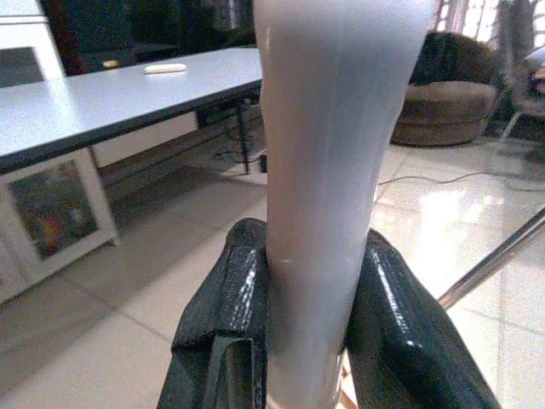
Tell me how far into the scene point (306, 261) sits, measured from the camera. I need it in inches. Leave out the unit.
2.6
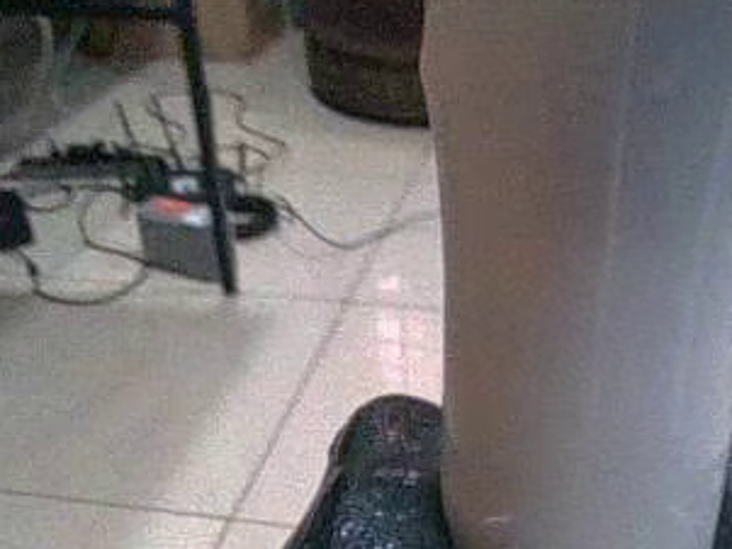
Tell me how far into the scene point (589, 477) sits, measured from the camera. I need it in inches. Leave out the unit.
2.4
